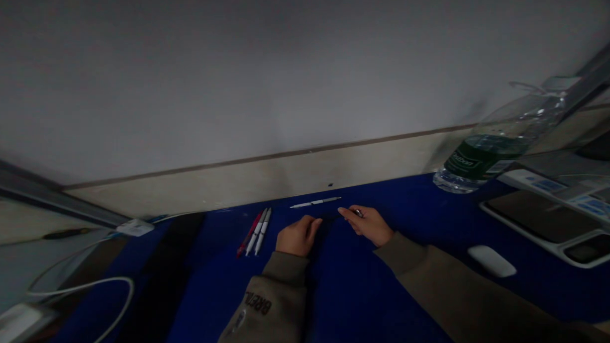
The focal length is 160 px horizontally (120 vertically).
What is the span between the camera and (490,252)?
27.3 centimetres

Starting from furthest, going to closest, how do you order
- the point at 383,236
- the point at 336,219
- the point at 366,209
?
the point at 336,219
the point at 366,209
the point at 383,236

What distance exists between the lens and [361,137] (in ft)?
1.223

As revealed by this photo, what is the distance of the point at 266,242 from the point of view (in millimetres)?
373

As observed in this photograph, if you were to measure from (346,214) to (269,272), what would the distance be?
19.6 cm

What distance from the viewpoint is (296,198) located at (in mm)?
474

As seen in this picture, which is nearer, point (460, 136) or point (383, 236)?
point (383, 236)

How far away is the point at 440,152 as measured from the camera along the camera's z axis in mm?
446

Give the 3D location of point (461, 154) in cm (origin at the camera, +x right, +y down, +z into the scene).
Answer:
(35.8, -5.0, 34.6)

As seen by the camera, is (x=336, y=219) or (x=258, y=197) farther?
(x=258, y=197)

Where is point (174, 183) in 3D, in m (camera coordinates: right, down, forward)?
(-0.311, 0.038, 0.415)

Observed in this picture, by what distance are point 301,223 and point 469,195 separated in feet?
1.666

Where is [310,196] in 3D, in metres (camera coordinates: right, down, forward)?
(0.016, 0.098, 0.473)

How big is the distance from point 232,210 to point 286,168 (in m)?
0.239

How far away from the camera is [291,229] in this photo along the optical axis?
12.51 inches

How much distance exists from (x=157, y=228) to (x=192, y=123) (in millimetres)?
395

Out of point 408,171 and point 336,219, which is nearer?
point 336,219

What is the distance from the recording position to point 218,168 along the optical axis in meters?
0.390

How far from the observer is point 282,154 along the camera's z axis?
37.9cm

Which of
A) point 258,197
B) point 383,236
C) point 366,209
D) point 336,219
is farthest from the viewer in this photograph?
point 258,197

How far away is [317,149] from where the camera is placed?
1.242 ft

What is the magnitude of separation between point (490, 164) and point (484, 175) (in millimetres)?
44

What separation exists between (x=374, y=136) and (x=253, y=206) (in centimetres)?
41.0
